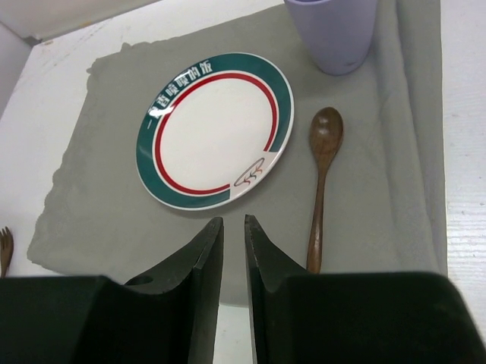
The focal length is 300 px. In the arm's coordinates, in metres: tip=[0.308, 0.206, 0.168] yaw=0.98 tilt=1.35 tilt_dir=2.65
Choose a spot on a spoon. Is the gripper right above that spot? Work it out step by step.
Spoon: pixel (323, 163)
Where the gripper would land: (299, 267)
Error right in the image ≈ 0.032 m
Error up in the image ≈ 0.092 m
Image right, in the arm's axes = (cos(yaw), sin(yaw)) = (cos(0.98), sin(0.98)) = (0.557, 0.830)
Image up, in the arm's axes = (-sin(yaw), cos(yaw)) = (-0.830, 0.557)
Move = error right × image right + error up × image up = 0.032 × (0.557, 0.830) + 0.092 × (-0.830, 0.557) = (-0.059, 0.078) m
Goal = tip + move = (0.308, 0.206) + (-0.059, 0.078) = (0.249, 0.284) m
Length of the move = √((-0.059)² + 0.078²) = 0.098 m
Lined up (within 0.02 m)? 0.098 ≥ 0.02, so no
